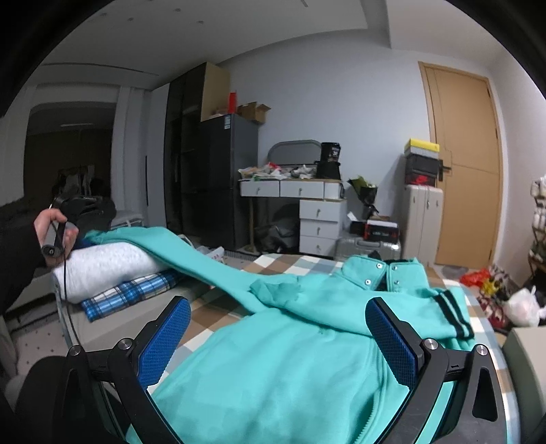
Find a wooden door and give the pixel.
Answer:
[468,171]

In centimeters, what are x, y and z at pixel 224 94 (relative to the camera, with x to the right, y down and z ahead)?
(-62.5, -161.4, 197.6)

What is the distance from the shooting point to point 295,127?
1.804 m

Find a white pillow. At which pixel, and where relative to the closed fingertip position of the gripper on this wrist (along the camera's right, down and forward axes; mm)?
(106,266), offset (-277, 14, 121)

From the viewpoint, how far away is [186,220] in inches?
85.52

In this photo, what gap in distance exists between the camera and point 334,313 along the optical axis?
1.087 ft

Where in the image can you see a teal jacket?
(293, 348)

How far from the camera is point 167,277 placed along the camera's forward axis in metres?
0.341

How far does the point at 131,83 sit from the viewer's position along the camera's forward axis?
5.918ft

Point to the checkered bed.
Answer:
(273,265)

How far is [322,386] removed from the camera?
0.190 meters

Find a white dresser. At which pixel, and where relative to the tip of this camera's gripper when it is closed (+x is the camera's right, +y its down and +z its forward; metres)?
(307,205), offset (0.207, -0.250, 1.370)

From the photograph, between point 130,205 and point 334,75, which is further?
point 130,205

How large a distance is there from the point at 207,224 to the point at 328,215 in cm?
118.3

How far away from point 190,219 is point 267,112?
1379mm

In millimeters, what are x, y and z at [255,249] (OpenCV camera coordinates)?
(-207, 132, 1897)

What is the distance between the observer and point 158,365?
0.064 m

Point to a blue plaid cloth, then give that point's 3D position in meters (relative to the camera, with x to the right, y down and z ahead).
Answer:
(130, 294), at (-0.243, 0.097, 0.273)

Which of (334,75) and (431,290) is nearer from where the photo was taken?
(431,290)

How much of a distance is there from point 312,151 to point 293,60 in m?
1.072

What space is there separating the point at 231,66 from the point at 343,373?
289.1cm

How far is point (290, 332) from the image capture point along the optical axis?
295 millimetres

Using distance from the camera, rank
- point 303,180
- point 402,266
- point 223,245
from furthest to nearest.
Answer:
point 223,245
point 303,180
point 402,266
